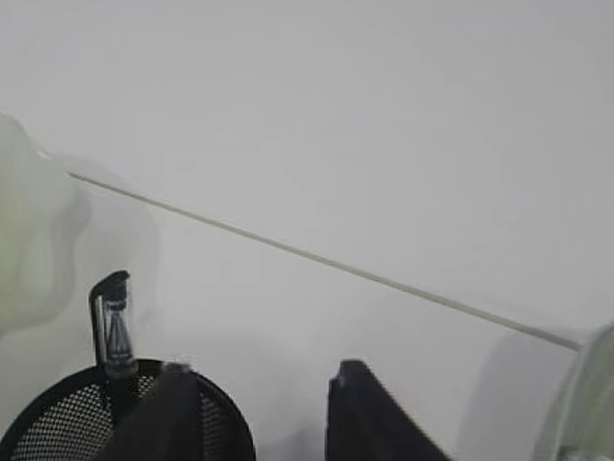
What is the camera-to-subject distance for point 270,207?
43.7cm

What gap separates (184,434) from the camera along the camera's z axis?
0.315 ft

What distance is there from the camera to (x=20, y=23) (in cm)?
57.5

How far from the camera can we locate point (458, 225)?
0.433 metres

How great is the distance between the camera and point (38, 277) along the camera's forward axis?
0.350 metres

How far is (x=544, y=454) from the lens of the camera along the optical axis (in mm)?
245

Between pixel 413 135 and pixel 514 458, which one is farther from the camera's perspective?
pixel 413 135

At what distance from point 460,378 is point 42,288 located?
0.218 meters

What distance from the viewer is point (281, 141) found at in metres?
0.483

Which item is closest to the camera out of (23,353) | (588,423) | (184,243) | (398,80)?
(588,423)

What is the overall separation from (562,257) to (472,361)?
99 mm

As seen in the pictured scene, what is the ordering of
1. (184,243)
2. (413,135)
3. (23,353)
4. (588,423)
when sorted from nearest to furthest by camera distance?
(588,423)
(23,353)
(184,243)
(413,135)

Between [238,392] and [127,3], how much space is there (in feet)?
1.321

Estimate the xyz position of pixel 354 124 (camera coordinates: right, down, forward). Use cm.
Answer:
(3.4, -7.6, 50.0)

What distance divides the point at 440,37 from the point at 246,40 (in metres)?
0.161

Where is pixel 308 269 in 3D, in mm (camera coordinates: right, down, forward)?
(1, 23, 402)

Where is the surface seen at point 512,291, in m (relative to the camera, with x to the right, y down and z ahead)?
(0.116, 0.035, 0.399)

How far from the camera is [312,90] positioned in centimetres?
52.7

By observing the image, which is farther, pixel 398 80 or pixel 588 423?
pixel 398 80

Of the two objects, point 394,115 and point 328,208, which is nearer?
point 328,208

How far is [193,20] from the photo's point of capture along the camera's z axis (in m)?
0.589

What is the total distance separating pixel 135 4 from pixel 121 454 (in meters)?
0.578

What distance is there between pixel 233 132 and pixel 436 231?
0.159 m
